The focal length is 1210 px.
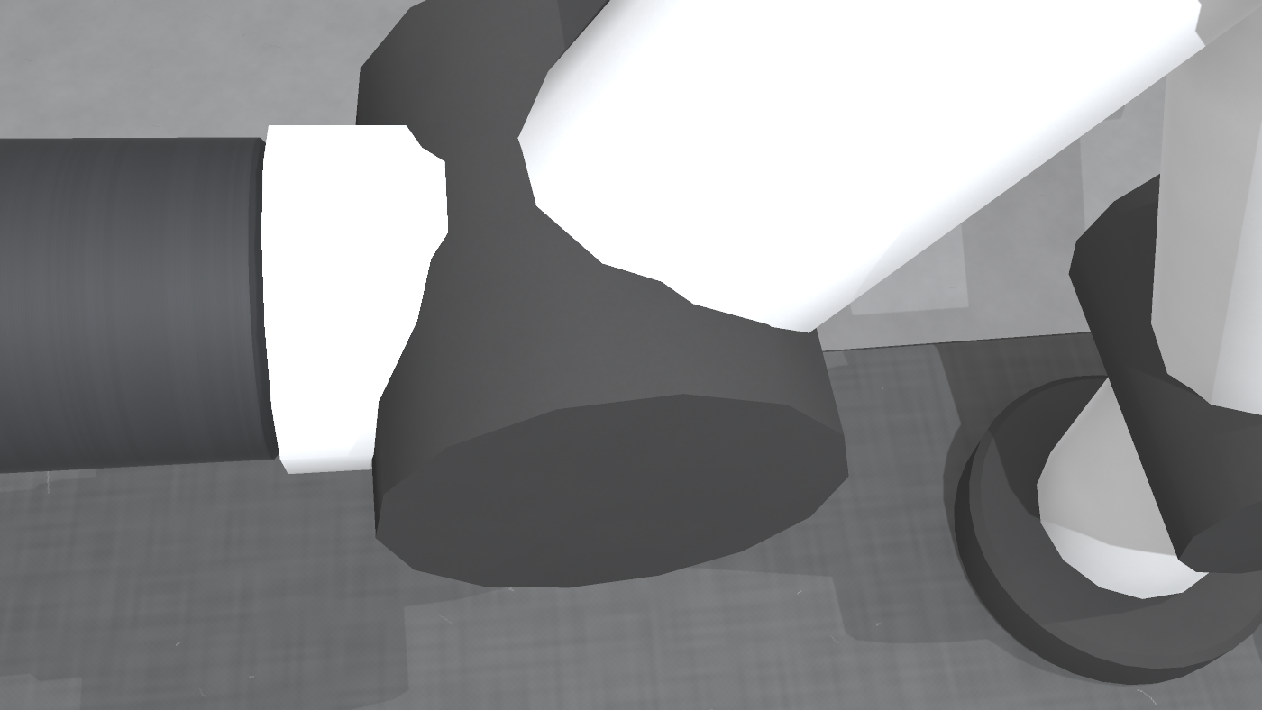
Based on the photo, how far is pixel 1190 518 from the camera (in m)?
0.379

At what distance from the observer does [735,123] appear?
20.9 cm

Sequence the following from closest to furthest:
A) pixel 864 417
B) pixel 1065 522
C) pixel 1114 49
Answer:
pixel 1114 49, pixel 1065 522, pixel 864 417

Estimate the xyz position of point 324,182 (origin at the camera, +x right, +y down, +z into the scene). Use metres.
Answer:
(-0.063, -0.035, 0.249)

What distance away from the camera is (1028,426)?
0.546m

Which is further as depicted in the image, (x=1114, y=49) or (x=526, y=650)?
(x=526, y=650)

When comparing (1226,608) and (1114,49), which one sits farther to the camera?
(1226,608)

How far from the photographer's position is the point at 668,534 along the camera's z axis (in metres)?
0.286

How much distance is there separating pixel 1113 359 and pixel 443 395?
10.87 inches

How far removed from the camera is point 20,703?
20.28 inches

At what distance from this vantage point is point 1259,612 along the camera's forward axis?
19.93 inches

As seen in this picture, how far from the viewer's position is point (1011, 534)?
0.521 meters

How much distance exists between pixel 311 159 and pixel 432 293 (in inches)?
1.57

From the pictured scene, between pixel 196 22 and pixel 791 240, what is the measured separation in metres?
1.728

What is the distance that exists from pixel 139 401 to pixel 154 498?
0.343 m

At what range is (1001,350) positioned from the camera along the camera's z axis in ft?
1.986

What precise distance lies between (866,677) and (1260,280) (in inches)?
11.15

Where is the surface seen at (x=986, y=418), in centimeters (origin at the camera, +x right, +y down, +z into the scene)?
(17.2, 3.1, 58.7)

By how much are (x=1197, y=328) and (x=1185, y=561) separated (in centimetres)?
9.9

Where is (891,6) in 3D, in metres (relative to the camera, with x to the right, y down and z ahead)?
(0.040, -0.054, 0.188)

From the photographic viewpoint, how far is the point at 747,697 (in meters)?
0.520

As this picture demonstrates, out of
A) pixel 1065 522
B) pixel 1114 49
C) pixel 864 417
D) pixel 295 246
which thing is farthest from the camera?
pixel 864 417
